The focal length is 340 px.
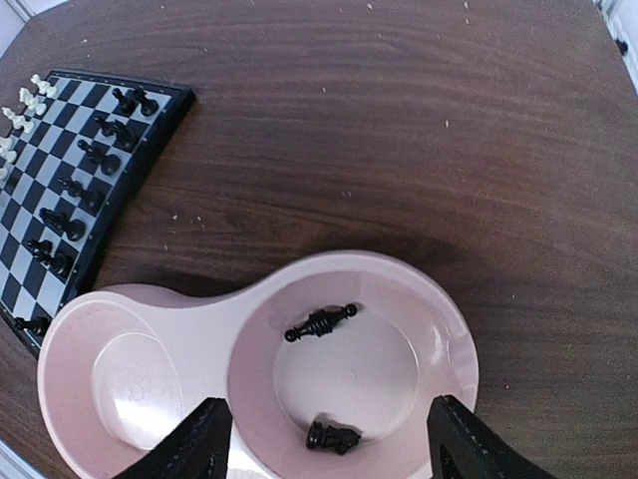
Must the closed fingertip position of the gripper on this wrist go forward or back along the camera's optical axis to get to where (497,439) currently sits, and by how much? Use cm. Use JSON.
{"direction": "back", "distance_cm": 2.9}

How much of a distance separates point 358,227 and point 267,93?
14.7cm

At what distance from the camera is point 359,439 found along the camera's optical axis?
7.22 inches

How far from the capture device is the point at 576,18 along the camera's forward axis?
29.1cm

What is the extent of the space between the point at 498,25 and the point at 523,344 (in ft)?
1.063

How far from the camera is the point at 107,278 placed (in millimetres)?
238

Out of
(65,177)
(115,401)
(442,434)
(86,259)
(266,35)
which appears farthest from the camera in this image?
(266,35)

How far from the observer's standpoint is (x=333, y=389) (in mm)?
198

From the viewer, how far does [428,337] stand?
18.4 cm

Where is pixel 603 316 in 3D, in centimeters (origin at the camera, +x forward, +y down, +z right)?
(19.3, 6.1, 21.4)

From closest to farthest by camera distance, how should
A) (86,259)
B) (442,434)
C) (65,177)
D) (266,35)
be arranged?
(442,434)
(86,259)
(65,177)
(266,35)

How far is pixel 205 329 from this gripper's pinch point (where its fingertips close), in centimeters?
10.1

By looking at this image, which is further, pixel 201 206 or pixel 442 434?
pixel 201 206

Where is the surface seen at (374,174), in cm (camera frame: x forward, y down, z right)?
(24.3, -4.6, 3.7)

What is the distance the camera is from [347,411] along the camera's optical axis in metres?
0.193

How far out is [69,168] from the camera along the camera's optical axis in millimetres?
258

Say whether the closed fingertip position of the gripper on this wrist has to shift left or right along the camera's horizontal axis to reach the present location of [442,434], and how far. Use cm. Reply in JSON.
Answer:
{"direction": "right", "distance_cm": 3.0}

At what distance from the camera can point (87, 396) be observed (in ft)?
0.638

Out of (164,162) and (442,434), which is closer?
(442,434)

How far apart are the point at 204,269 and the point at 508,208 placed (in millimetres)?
228

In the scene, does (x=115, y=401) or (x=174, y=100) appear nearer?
(x=115, y=401)

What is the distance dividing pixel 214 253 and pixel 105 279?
10.5 centimetres

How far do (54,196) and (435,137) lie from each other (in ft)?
1.142

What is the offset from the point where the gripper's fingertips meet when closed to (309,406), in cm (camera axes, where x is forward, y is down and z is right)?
(10.4, 5.3, -1.1)

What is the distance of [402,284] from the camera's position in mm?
172

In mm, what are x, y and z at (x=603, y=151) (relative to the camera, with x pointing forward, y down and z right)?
(233, -80, 260)

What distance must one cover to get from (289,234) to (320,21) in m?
0.232
